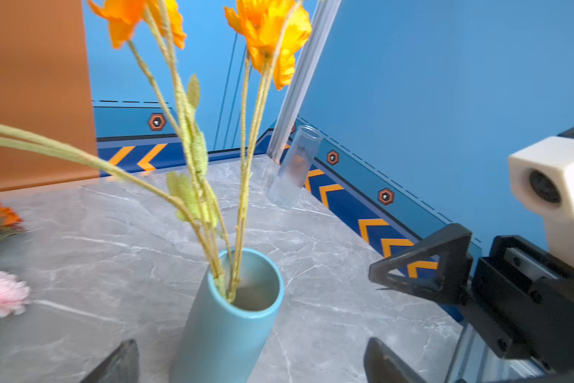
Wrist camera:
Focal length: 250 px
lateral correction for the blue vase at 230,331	left
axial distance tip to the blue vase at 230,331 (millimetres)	80
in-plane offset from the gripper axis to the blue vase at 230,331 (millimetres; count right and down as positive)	[-17, 86]
